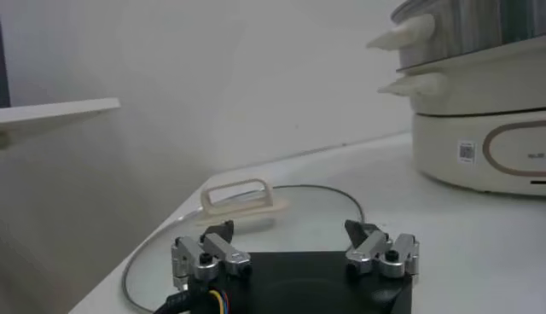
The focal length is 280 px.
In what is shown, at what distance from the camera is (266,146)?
2.319 feet

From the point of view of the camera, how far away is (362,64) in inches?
25.24

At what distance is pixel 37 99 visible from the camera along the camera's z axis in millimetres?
722

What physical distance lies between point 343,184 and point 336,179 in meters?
0.031

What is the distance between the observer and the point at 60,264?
33.72 inches

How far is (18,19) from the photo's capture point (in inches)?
26.54

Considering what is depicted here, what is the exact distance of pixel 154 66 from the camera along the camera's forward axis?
67.8 cm

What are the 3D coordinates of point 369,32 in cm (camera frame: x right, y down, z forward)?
(21.0, -28.3, 62.3)

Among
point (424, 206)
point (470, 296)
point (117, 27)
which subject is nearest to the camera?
point (470, 296)

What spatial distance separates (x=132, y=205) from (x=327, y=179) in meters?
0.585

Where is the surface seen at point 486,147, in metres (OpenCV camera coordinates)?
(0.207, -0.012, 0.273)

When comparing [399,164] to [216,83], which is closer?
[399,164]

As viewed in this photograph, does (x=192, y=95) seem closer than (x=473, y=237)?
No

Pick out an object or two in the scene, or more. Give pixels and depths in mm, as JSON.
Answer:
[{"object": "lid", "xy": [257, 224], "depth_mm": 361}]

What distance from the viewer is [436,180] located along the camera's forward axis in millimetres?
363

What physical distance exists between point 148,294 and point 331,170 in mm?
358

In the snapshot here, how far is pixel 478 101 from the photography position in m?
0.269

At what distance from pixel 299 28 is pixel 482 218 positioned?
0.532 meters
